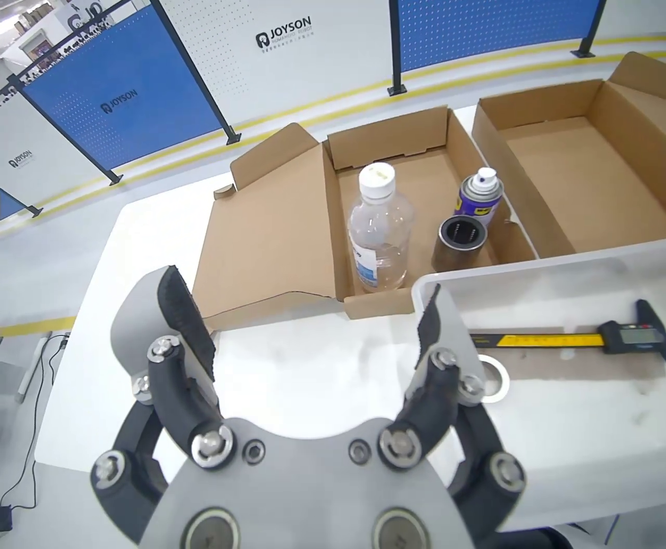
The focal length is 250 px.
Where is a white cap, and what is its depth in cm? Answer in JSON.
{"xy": [378, 176], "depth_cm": 20.3}
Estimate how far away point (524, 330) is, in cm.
27.8
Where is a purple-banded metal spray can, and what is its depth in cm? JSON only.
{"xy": [479, 195], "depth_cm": 27.0}
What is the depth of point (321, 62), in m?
1.84
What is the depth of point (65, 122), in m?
2.05
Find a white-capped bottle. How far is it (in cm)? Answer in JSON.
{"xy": [380, 220], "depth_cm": 23.0}
